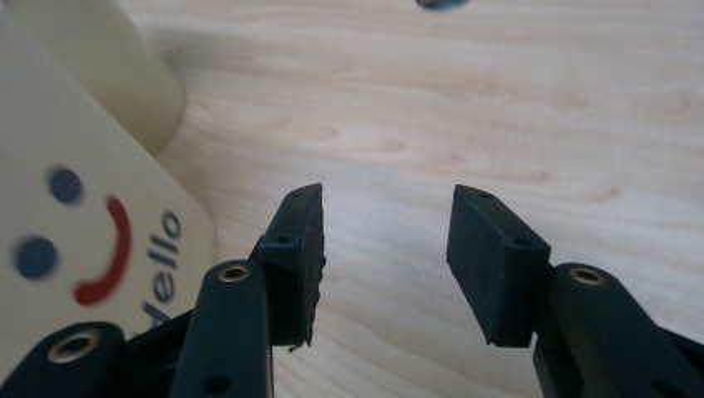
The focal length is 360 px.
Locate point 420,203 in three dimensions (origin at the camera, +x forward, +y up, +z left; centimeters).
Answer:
(20.5, -0.2, -4.0)

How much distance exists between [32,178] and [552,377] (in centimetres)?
15.6

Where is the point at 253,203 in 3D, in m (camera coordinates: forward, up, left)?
(0.235, -0.002, 0.063)

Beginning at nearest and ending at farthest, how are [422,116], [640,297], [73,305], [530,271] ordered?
[530,271], [73,305], [640,297], [422,116]

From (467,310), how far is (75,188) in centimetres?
17.1

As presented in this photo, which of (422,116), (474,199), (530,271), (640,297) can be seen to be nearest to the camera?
(530,271)

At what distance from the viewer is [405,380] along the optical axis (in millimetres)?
161

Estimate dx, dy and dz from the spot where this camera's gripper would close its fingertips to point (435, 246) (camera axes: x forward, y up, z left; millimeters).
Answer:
(78, -16, -36)

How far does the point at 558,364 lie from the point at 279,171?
203mm

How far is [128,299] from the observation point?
0.142 m

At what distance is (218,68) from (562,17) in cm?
28.0

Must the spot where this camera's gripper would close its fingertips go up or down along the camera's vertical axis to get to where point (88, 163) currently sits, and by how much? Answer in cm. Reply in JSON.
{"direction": "up", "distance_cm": 2.3}

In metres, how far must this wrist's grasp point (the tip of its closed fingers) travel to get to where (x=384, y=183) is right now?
0.108

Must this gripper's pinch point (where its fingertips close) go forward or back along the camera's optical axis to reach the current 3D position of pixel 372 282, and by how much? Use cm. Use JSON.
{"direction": "forward", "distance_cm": 7.6}

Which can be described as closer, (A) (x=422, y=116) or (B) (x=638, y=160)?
(B) (x=638, y=160)

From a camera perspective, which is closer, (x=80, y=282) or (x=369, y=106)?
(x=80, y=282)

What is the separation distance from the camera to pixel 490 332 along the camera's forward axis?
8.0 centimetres

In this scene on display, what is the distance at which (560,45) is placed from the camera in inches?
9.50

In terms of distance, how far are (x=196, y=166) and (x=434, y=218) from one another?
0.579 ft

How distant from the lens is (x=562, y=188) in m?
0.189

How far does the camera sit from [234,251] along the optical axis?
0.719 ft

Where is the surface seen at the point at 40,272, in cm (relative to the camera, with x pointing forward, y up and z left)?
(11.2, -2.3, 9.7)

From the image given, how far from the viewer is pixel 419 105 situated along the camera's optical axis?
0.243 meters

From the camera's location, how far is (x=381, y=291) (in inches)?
7.29

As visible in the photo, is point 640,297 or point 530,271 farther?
point 640,297

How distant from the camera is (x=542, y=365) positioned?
71 millimetres

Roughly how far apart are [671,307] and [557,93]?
13.2cm
